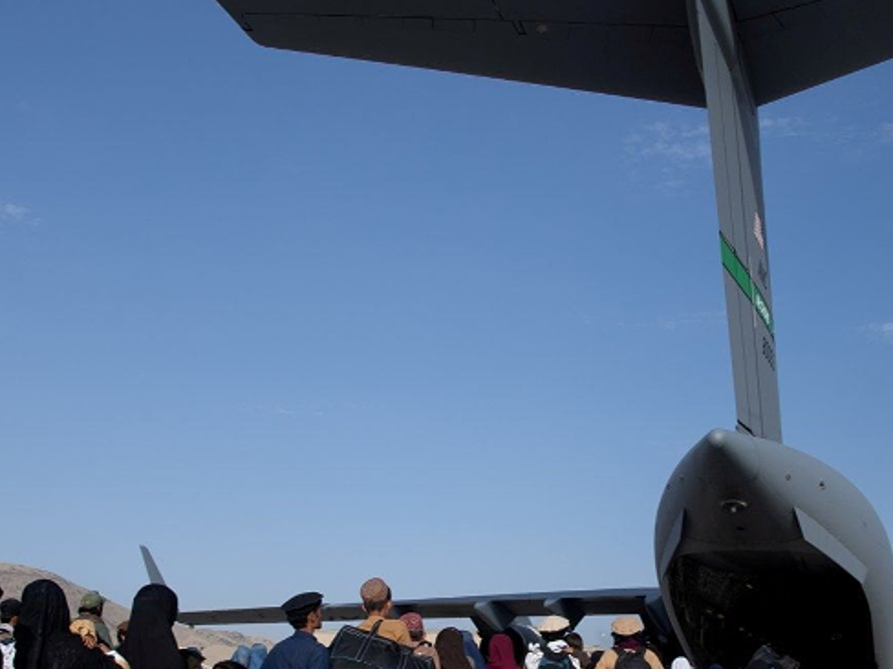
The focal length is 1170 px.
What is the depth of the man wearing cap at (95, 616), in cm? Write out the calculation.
Endpoints: (95, 590), (106, 647)
Actual size ~ 26.0 cm
Apparent size = sqrt((106 - 95)**2 + (647 - 590)**2) = 58 px
Depth = focal length * actual size / apparent size = 1170 * 26.0 / 58 = 524.5 cm
